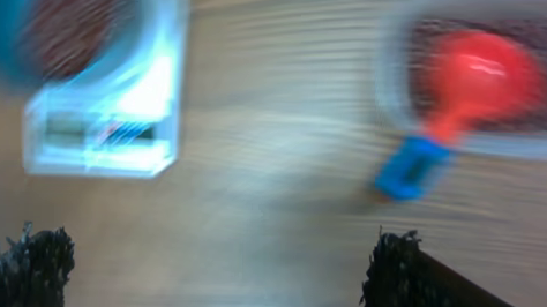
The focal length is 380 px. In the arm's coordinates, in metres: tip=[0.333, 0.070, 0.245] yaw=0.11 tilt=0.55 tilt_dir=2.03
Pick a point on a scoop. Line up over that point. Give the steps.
Scoop: pixel (485, 80)
Going straight down, the gripper lands at: (283, 177)
Gap right in the image ≈ 0.154 m
Gap up in the image ≈ 0.079 m
Image right, in the arm's axes = (cos(yaw), sin(yaw)) = (cos(0.11), sin(0.11)) = (0.994, 0.110)
Image up, in the arm's axes = (-sin(yaw), cos(yaw)) = (-0.110, 0.994)
Move = gap right · image right + gap up · image up = 0.154 · (0.994, 0.110) + 0.079 · (-0.110, 0.994) = (0.144, 0.095) m
New position = tip + move = (0.333, 0.070) + (0.144, 0.095) = (0.477, 0.165) m
Distance to move = √(0.144² + 0.095²) = 0.173 m
Already lined up (within 0.02 m)? 0.173 ≥ 0.02, so no
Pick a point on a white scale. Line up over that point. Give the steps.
White scale: pixel (100, 127)
Going straight down, the gripper lands at: (283, 177)
Gap right in the image ≈ -0.179 m
Gap up in the image ≈ 0.045 m
Image right, in the arm's axes = (cos(yaw), sin(yaw)) = (cos(0.11), sin(0.11)) = (0.994, 0.110)
Image up, in the arm's axes = (-sin(yaw), cos(yaw)) = (-0.110, 0.994)
Move = gap right · image right + gap up · image up = -0.179 · (0.994, 0.110) + 0.045 · (-0.110, 0.994) = (-0.183, 0.025) m
New position = tip + move = (0.333, 0.070) + (-0.183, 0.025) = (0.150, 0.095) m
Distance to move = √((-0.183)² + 0.025²) = 0.185 m
Already lined up (within 0.02 m)? 0.185 ≥ 0.02, so no
